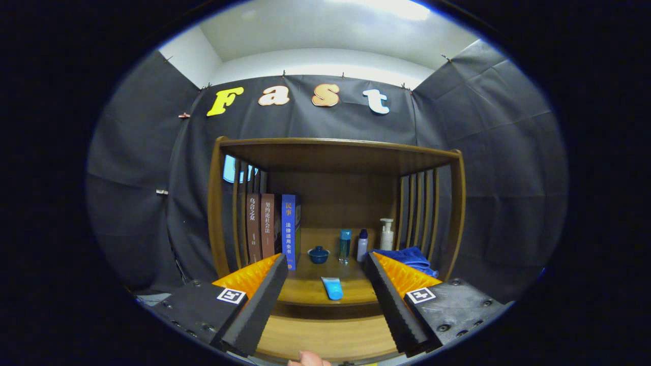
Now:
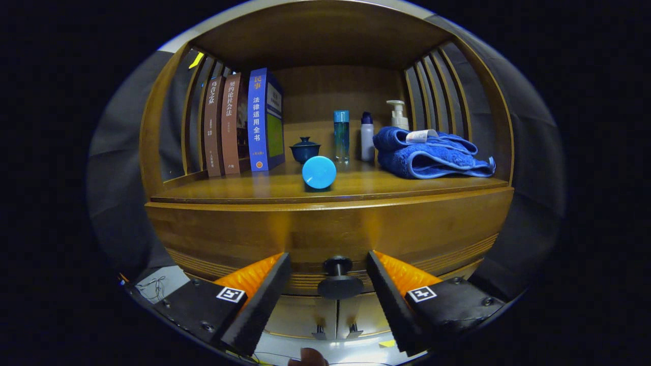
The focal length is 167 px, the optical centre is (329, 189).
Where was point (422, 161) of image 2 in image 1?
hidden
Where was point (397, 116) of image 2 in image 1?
[386, 231]
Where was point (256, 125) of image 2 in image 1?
[288, 243]
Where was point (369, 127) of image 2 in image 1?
[364, 241]
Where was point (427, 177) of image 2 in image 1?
hidden
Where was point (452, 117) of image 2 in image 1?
[424, 239]
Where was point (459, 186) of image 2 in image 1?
hidden
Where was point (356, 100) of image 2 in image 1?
[358, 211]
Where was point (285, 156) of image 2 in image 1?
[302, 250]
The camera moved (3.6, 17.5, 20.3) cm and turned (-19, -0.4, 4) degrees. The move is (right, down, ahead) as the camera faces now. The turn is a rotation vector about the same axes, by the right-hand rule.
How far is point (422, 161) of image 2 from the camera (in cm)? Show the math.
In image 1: hidden, so can't triangulate
Estimated depth ≈ 18.3 cm
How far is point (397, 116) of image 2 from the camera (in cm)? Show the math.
In image 1: (386, 231)
Lens distortion: too large to triangulate
Estimated depth ≈ 34.7 cm
